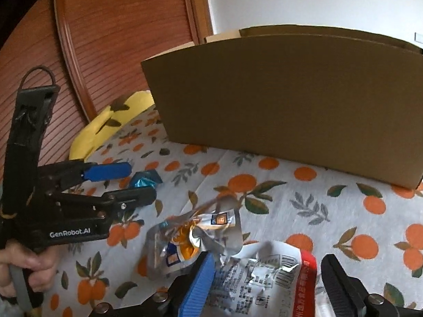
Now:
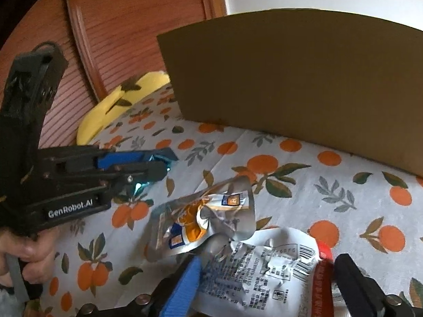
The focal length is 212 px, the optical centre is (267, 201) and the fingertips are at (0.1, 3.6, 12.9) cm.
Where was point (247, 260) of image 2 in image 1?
[234, 271]
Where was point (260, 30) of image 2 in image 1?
[236, 55]
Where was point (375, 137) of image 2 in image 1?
[347, 151]
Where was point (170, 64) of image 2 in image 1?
[155, 90]
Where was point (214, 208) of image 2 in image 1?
[205, 227]
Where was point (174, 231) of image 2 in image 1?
[170, 250]
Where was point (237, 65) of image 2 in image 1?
[216, 90]
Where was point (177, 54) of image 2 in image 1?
[161, 80]
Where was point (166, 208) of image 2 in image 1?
[159, 229]
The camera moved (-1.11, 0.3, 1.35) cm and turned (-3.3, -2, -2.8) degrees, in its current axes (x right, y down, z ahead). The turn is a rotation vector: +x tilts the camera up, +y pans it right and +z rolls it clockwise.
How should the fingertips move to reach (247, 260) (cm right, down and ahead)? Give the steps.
In image 1: (234, 271)
Lens distortion: too large to triangulate
Depth ≈ 10.2 cm
Right of the camera = (x − centre x) × depth ÷ focal length = (247 − 267) × 10.2 ÷ 212 = -1.0 cm
Down from the camera = (y − centre y) × depth ÷ focal length = (260 − 201) × 10.2 ÷ 212 = 2.8 cm
From the fingertips = (right, down, depth) − fingertips = (-1.0, 2.8, 10.2) − (0.1, 3.6, 12.9) = (-1.1, -0.8, -2.7) cm
Would the fingertips close on that exact spot? maybe
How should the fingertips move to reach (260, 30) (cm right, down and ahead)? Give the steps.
In image 1: (236, 55)
Lens distortion: too large to triangulate
Depth ≈ 11.9 cm
Right of the camera ≈ -0.5 cm
Down from the camera ≈ -12.6 cm
From the fingertips = (right, down, depth) − fingertips = (-0.5, -12.6, 11.9) − (0.1, 3.6, 12.9) = (-0.6, -16.2, -1.0) cm
Would the fingertips close on that exact spot? no
